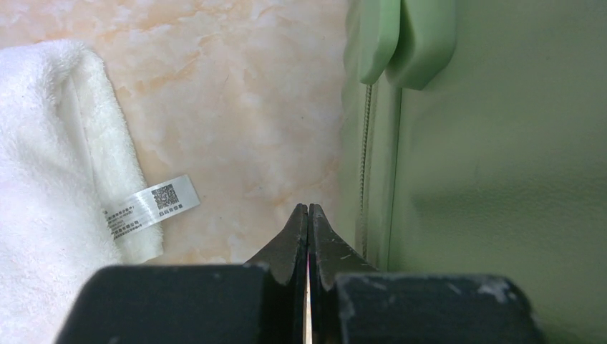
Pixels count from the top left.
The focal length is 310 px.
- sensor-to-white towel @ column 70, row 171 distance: 7.4 inches
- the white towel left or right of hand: Left
